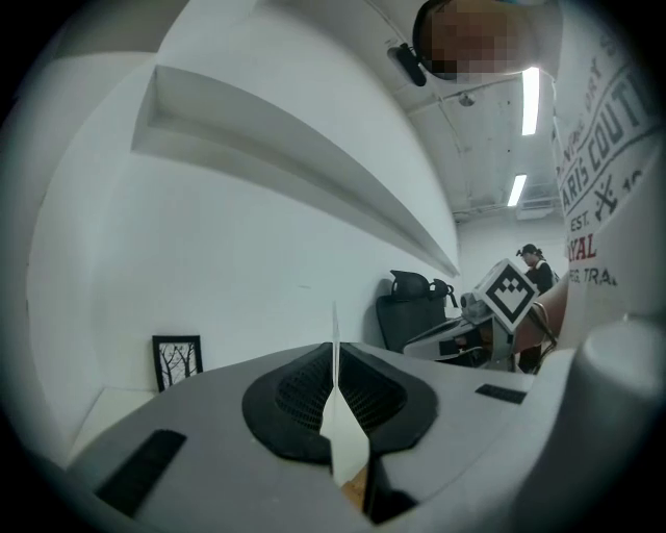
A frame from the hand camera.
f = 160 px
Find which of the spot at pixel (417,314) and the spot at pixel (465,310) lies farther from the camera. spot at pixel (417,314)
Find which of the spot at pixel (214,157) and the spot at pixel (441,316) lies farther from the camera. spot at pixel (441,316)
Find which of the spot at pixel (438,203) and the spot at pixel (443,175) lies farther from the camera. spot at pixel (443,175)
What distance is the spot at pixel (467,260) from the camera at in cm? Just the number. 341
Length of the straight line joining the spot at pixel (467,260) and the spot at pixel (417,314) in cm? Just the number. 388
